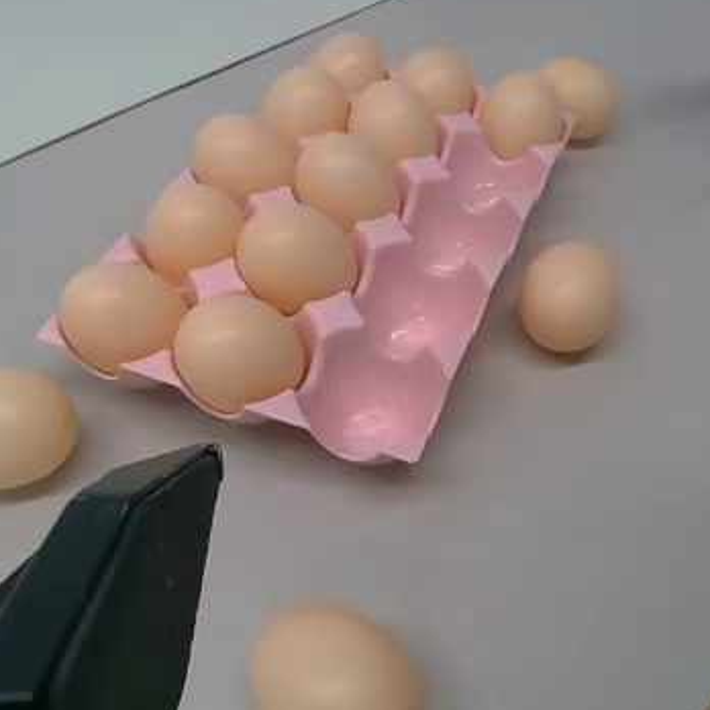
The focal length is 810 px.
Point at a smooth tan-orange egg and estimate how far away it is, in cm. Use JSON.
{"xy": [241, 154], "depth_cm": 30.6}
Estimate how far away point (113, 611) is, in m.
0.07
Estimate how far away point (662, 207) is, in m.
0.37
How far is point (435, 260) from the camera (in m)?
0.30
